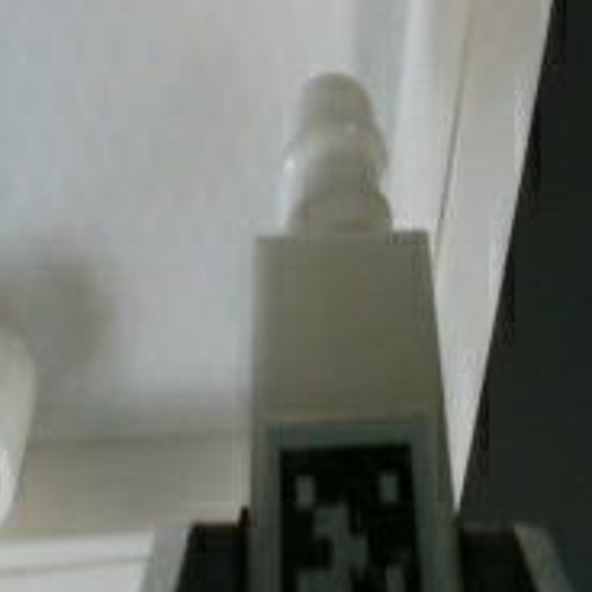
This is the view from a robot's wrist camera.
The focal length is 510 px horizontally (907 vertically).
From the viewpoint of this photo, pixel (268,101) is 15.3 centimeters away.
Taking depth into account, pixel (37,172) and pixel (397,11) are 10.8 centimeters apart.
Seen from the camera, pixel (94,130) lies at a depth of 14.9 centimeters.
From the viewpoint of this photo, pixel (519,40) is 12.6 centimeters away.
